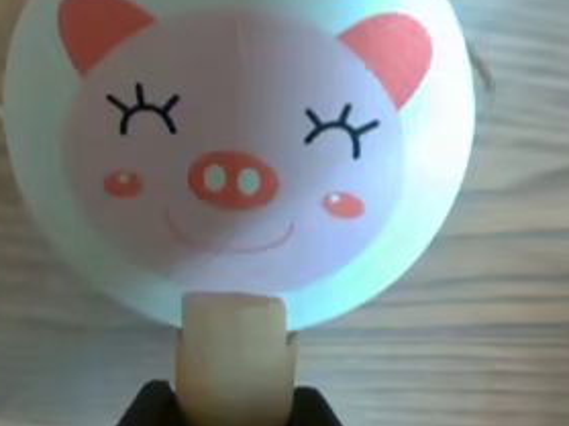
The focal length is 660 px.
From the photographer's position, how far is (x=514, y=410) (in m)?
0.245

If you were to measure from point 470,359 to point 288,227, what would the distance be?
0.595ft

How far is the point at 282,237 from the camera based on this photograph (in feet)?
0.250

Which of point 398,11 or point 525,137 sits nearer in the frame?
point 398,11

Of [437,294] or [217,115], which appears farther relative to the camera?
[437,294]

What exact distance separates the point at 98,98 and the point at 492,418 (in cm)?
21.6

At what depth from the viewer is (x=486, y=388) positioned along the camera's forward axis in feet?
0.793

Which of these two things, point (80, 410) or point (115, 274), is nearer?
point (115, 274)

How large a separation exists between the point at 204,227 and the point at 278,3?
0.086 feet

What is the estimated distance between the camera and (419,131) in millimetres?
73

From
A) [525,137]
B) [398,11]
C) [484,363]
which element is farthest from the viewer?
[484,363]

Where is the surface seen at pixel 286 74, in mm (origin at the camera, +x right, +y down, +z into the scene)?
(0, -15, 69)

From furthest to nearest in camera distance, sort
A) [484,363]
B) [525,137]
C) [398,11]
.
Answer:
[484,363]
[525,137]
[398,11]

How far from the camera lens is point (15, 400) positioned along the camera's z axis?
237 mm

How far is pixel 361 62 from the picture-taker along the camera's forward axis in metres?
0.069

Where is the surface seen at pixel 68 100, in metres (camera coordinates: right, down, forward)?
(-0.024, -0.012, 0.071)

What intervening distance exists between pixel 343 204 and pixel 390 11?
0.021 m

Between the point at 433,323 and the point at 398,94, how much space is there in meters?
0.175

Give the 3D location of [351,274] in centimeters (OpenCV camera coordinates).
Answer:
(0.8, 0.7, 7.9)

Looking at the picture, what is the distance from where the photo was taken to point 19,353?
0.232m

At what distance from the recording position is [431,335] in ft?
0.771

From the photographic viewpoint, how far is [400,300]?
9.09 inches

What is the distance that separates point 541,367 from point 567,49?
109 mm
